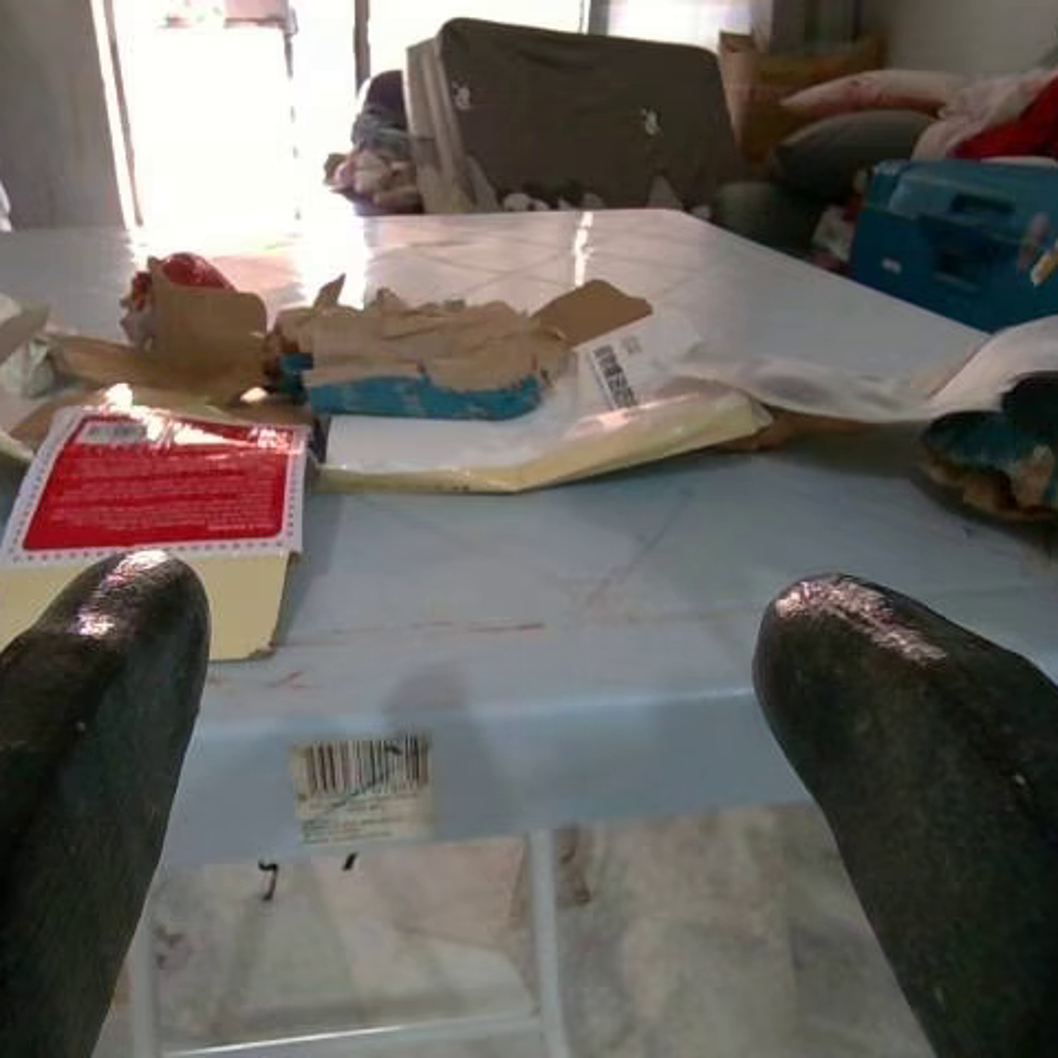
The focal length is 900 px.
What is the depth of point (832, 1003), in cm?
92.6
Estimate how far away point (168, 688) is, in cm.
9.0
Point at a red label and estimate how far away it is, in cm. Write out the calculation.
Location: (135, 479)
Edge pixels: (47, 482), (287, 482)
Apparent size = 287 - 47 = 240 px
Physical size ≈ 7.4 cm
Distance = focal length × physical size / apparent size = 900 × 7.4 / 240 = 27.8 cm
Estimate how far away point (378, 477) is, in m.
0.31
